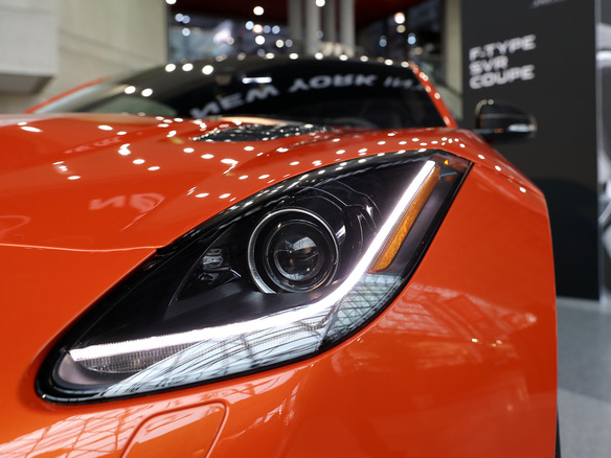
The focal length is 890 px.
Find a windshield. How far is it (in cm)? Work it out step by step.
Position in the image: (266, 92)
Edges: (40, 108), (429, 98)
Span in pixels = √((429 - 40)² + (108 - 98)²) = 389 px
Actual span ≈ 125.0 cm
Depth = focal length × actual span / span in pixels = 890 × 125.0 / 389 = 286.0 cm
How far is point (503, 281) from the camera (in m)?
1.904
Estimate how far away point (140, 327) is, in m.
1.725
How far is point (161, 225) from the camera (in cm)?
174.7
